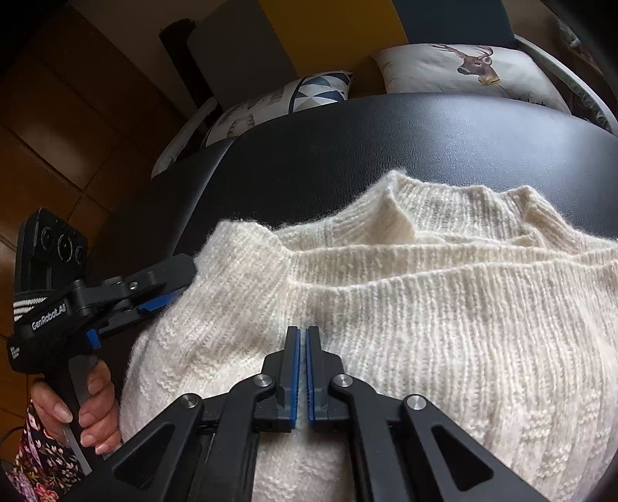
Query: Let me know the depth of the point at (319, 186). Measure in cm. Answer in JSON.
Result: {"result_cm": 20.4}
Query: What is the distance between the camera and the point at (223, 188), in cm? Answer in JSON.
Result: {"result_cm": 28.5}
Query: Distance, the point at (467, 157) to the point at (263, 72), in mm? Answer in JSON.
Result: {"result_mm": 837}
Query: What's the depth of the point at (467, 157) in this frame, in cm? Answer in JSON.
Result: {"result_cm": 14.6}
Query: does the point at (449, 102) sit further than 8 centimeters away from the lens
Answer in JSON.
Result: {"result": true}
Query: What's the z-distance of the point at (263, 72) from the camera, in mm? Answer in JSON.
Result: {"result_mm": 631}
